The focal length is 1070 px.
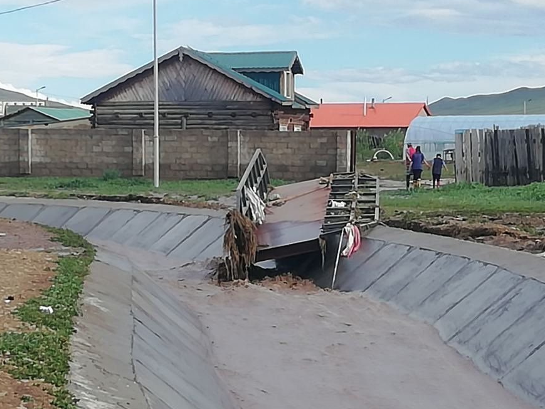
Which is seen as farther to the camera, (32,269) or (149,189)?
(149,189)

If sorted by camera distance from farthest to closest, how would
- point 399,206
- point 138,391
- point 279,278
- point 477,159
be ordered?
point 477,159
point 399,206
point 279,278
point 138,391

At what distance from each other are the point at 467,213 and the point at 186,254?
6.63 meters

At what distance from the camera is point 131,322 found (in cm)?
1312

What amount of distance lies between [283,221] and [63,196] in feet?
42.4

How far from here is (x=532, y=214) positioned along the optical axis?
2371 centimetres

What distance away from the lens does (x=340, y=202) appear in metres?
22.6

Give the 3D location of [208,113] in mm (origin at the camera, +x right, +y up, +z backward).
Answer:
(-2718, 3859, -45781)

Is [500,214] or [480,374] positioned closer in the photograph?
[480,374]

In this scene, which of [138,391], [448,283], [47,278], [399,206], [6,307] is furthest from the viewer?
[399,206]

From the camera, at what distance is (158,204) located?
30922mm

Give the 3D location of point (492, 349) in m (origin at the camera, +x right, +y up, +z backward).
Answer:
(2.97, -1.96, -14.22)

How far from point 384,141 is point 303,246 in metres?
44.5

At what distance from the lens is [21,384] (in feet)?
27.7

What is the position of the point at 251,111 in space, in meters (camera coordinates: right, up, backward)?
(-0.89, 3.90, -45.30)

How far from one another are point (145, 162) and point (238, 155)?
12.4 feet

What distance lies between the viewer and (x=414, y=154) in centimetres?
3590

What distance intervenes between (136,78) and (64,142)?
5.71 meters

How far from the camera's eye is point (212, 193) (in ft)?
112

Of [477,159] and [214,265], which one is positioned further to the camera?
[477,159]

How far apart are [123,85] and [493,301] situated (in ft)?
108

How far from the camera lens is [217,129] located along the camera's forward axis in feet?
134

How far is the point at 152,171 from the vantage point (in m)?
40.4
